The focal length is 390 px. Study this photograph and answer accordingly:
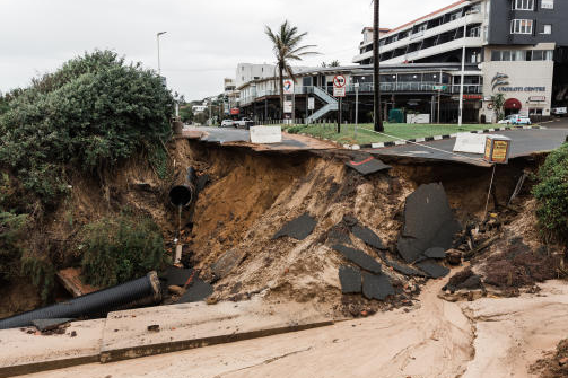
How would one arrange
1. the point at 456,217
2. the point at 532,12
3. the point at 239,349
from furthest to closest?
the point at 532,12 → the point at 456,217 → the point at 239,349

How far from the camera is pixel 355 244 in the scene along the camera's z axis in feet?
30.2

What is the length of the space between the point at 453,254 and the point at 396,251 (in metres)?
1.35

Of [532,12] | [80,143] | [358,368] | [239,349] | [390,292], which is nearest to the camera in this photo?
[358,368]

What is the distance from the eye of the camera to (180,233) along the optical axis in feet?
51.8

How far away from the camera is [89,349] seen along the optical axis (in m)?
7.07

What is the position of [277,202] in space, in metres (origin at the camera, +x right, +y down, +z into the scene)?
(-0.22, 0.45, 13.15)

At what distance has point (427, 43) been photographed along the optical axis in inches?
2015

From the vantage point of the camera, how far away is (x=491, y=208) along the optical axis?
10.7m

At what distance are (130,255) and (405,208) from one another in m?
8.28

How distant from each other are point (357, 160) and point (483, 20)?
4145 centimetres

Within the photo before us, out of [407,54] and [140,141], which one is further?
[407,54]

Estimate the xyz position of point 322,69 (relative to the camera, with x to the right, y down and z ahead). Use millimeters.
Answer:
(4563, -14173, 45306)

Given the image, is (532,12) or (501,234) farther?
(532,12)

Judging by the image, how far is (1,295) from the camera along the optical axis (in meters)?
12.4

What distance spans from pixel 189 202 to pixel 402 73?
35405 millimetres

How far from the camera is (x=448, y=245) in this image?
9.88 m

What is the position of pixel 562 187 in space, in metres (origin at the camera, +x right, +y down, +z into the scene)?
(6.12, -0.03, 8.32)

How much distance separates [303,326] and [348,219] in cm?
314

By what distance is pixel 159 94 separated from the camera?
16742 millimetres

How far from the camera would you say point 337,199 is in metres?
10.6

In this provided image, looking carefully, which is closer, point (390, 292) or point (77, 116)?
point (390, 292)

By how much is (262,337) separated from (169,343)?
167cm
